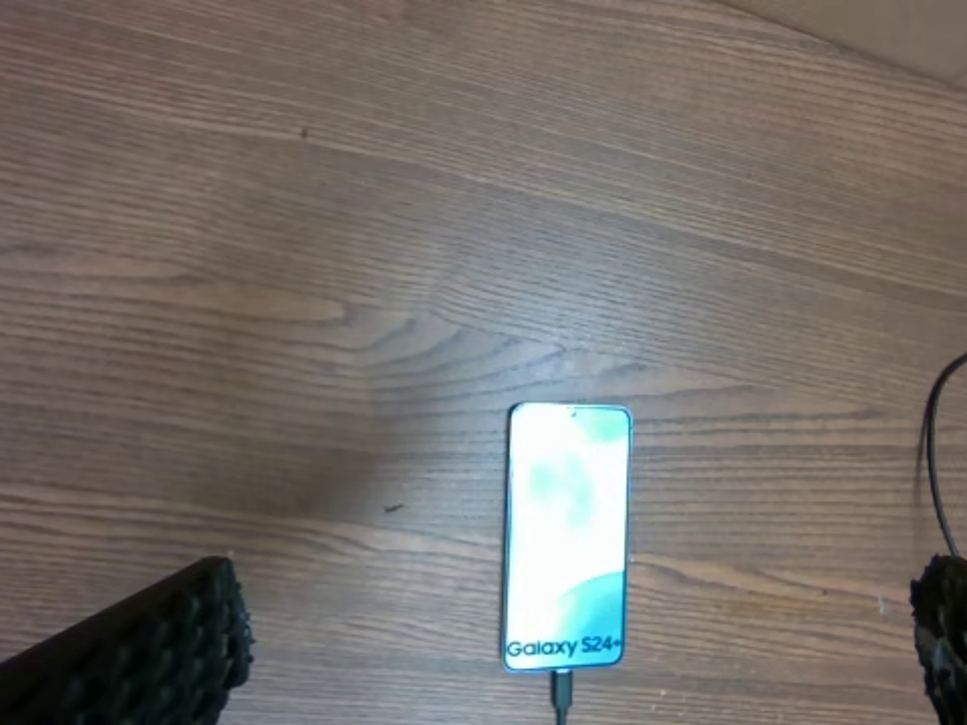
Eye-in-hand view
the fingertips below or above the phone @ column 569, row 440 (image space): Below.
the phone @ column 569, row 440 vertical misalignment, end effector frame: Down: 6 inches.
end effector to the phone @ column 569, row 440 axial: 10 inches.
